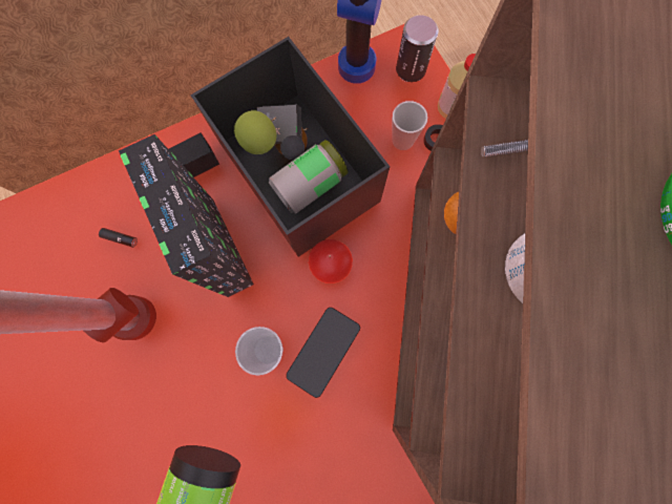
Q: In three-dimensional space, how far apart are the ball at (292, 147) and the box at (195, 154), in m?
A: 0.209 m
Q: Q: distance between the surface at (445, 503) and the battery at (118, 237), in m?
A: 0.724 m
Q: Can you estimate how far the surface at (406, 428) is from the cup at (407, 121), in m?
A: 0.581 m
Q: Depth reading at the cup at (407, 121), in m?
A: 0.833 m
